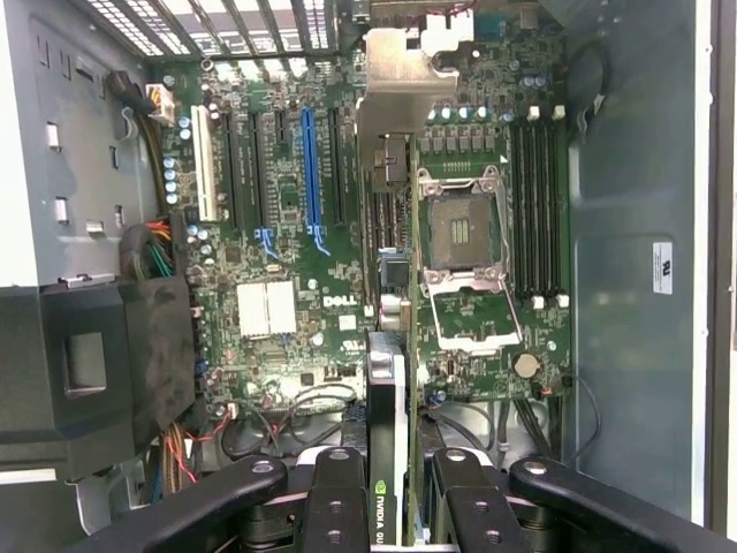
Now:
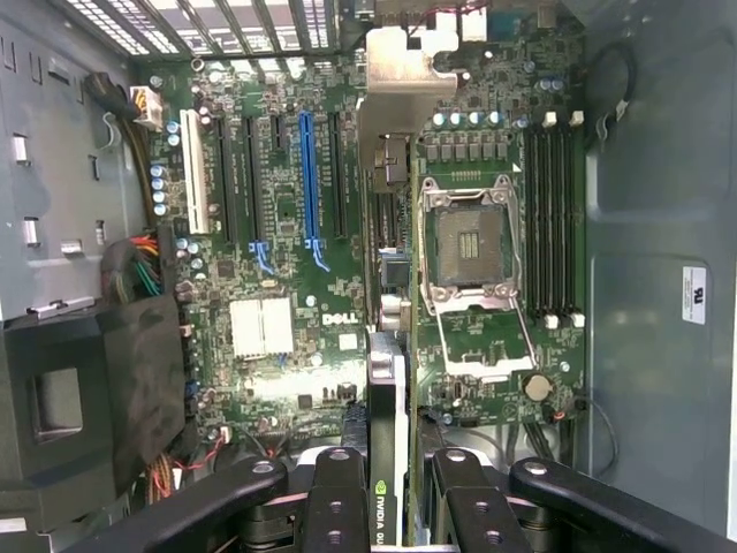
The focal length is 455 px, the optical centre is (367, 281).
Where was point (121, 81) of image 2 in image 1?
[137, 80]
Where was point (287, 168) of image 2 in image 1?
[290, 160]
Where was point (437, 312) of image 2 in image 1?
[430, 294]
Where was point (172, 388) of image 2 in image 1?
[184, 363]
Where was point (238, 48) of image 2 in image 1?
[245, 50]
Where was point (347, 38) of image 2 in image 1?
[345, 40]
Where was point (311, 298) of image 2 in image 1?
[312, 282]
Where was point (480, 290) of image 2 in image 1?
[471, 273]
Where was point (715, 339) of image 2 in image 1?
[680, 305]
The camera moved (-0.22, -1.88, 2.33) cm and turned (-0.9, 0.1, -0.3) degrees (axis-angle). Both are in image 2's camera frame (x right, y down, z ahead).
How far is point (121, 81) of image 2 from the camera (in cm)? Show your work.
Same point in image 1: (137, 80)
Lens distortion: small
Corrected for the turn = (137, 80) rotated by (0.9, -0.1, 0.3) degrees = (135, 70)
Shift in x = 135 - 121 = 14 px
Pixels from centre = 135 - 367 = -232 px
Depth = (focal length · move right - pixels from centre · move ahead) / shift = (455 · (-0.22) - (-232) · 2.33) / 14 = (-100.1 - (-540.56)) / 14 = 440.46 / 14 = 31.5 cm
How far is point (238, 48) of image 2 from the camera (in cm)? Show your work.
Same point in image 1: (245, 50)
Lens distortion: small
Corrected for the turn = (245, 50) rotated by (0.9, -0.1, 0.3) degrees = (244, 40)
Shift in y = 40 - 48 = -8 px, too small to triangulate
Estimated depth ≈ 31.2 cm
